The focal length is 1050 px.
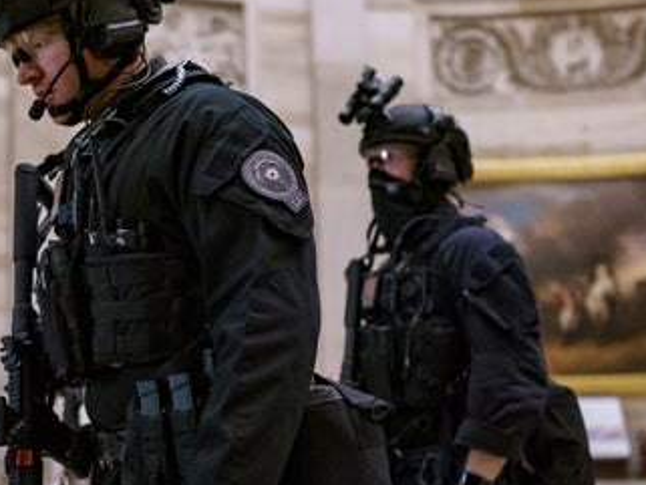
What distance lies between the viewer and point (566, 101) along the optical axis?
16.9m

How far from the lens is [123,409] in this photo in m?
2.00

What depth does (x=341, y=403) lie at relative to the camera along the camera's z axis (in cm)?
196

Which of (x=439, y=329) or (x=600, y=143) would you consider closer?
(x=439, y=329)

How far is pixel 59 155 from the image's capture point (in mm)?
2380

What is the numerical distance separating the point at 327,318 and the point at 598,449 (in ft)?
13.7

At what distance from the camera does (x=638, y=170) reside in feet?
53.7

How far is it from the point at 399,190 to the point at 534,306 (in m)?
0.70

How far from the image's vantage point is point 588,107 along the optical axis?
16870mm

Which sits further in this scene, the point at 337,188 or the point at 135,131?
the point at 337,188

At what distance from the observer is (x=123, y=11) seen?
2.23 m

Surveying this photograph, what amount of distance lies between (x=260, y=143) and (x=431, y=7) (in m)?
15.5

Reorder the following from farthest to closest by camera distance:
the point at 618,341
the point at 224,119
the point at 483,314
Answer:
the point at 618,341 → the point at 483,314 → the point at 224,119

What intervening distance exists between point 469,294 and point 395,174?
2.12 feet

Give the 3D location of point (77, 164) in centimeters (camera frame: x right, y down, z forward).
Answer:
(-53, -17, 222)

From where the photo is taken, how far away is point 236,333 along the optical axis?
1804 millimetres

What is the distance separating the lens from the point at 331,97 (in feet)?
52.8

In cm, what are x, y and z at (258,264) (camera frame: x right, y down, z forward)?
(-11, 4, 185)

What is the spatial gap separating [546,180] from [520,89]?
1.55 meters

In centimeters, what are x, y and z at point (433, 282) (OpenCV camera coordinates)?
(34, 13, 329)

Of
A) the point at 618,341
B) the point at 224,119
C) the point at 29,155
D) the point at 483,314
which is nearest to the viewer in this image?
the point at 224,119

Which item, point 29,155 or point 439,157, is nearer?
point 439,157

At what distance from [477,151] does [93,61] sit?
14.6 metres
